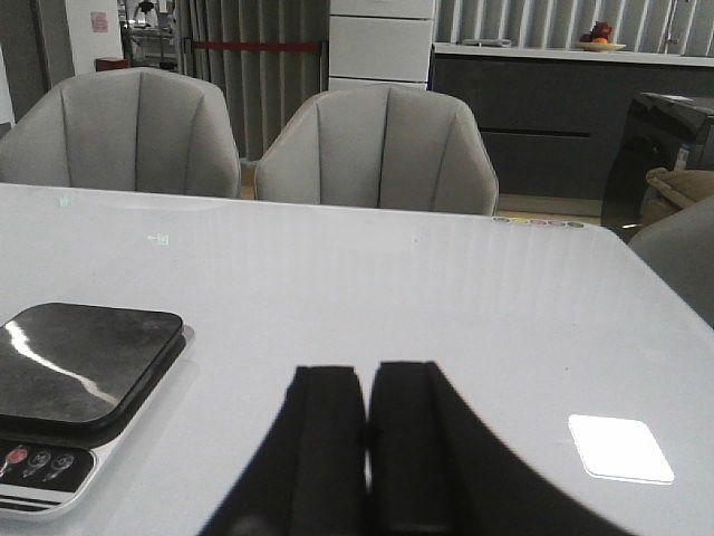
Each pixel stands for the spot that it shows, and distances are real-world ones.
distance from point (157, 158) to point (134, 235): 50.6 centimeters.
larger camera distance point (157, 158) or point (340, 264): Point (157, 158).
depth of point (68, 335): 42.8 centimeters.
